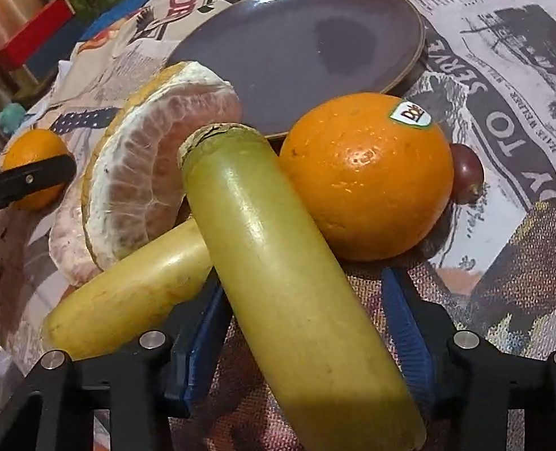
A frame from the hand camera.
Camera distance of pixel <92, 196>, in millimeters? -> 142mm
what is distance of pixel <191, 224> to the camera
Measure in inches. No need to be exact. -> 5in
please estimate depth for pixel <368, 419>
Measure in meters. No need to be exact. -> 0.07m
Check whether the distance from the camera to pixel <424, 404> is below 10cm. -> Yes
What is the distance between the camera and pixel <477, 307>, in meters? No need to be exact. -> 0.11m
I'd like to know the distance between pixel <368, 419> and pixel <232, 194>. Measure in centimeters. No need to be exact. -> 7cm
